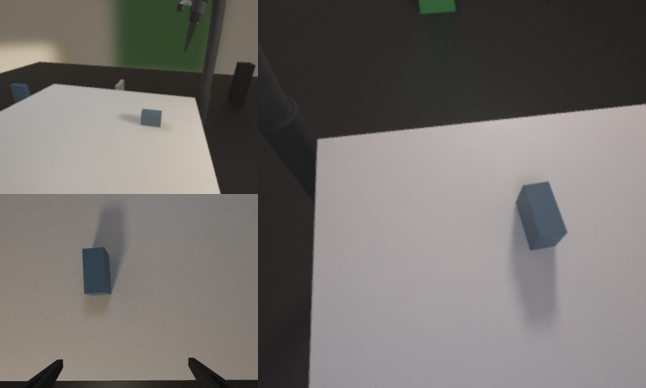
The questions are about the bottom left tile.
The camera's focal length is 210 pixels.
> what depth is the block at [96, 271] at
436 millimeters
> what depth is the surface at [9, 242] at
525 millimeters
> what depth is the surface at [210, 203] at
497 millimeters
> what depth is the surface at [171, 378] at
474 millimeters
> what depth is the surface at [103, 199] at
516 millimeters
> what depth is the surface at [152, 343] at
483 millimeters
